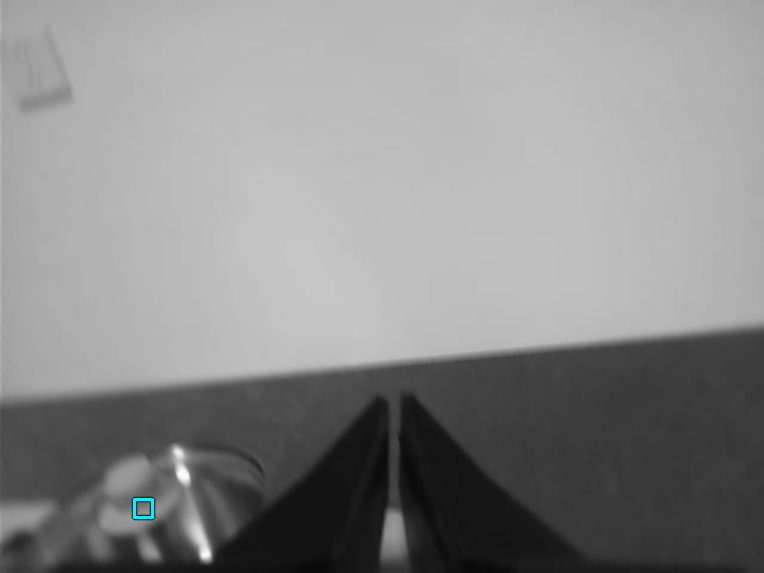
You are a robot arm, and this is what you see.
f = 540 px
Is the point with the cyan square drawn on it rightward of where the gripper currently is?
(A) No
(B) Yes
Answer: (A)
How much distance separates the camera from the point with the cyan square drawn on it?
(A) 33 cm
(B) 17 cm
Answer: (A)
